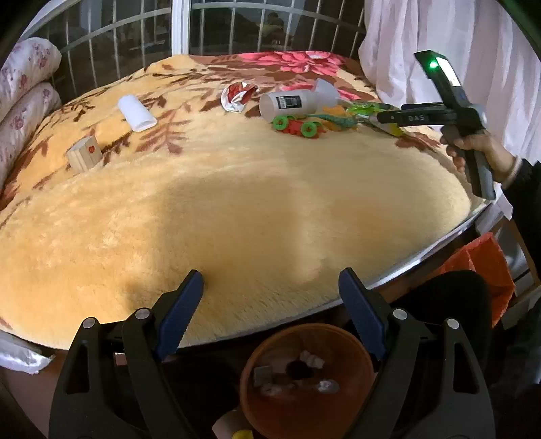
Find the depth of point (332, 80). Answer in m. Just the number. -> 0.484
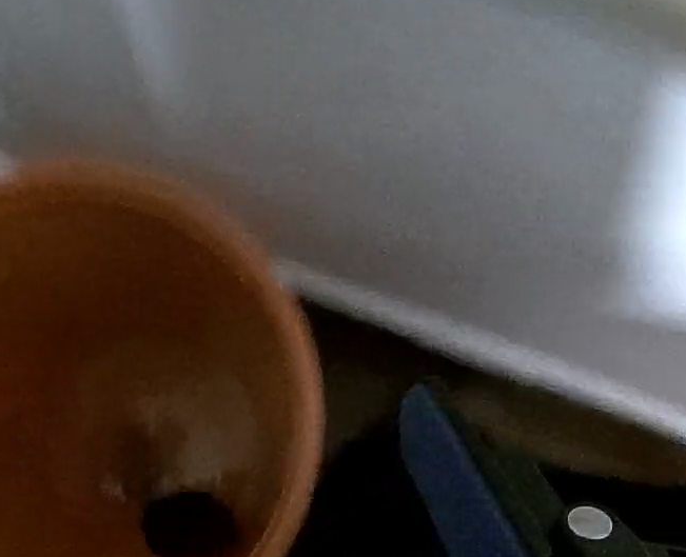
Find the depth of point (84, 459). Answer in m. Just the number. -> 0.404
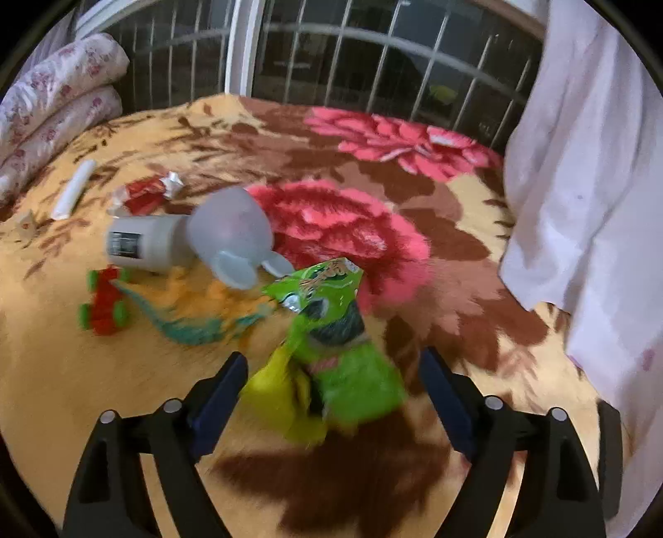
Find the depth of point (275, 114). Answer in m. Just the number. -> 0.429
